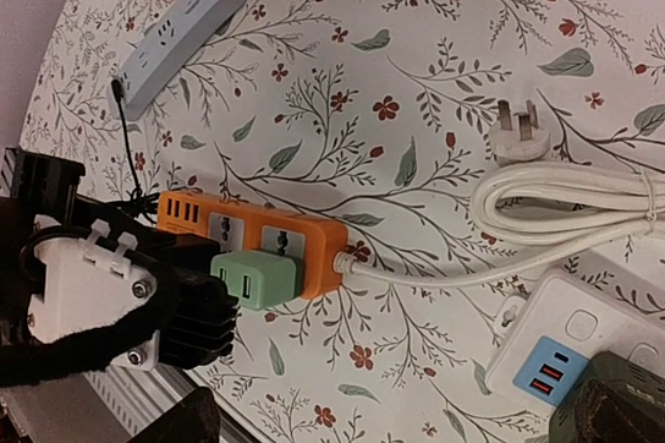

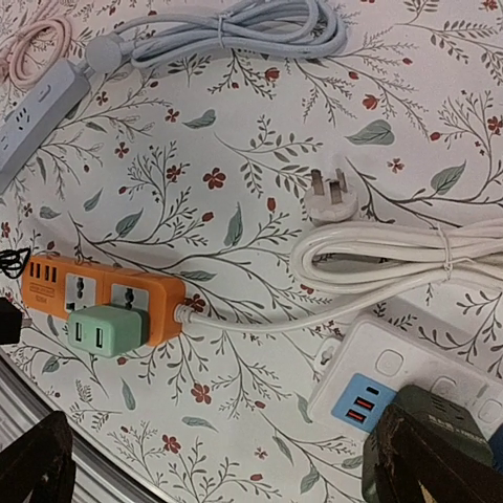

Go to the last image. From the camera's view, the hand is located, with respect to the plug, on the left.
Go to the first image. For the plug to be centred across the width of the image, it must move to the left.
